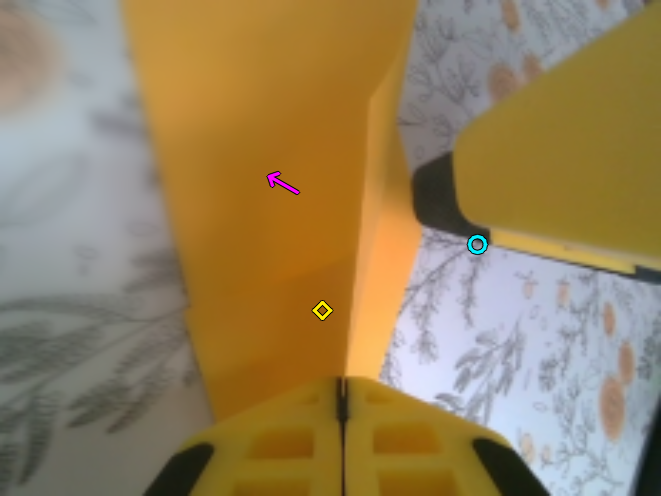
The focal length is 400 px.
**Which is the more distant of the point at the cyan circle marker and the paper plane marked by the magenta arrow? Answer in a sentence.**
Of the point at the cyan circle marker and the paper plane marked by the magenta arrow, the one with the larger depth is the point at the cyan circle marker.

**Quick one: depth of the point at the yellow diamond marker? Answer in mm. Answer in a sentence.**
The point at the yellow diamond marker is at a depth of 121 mm.

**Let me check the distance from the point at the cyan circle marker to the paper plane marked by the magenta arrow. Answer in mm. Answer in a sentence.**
Taking depth into account, the point at the cyan circle marker and the paper plane marked by the magenta arrow are 109 mm apart.

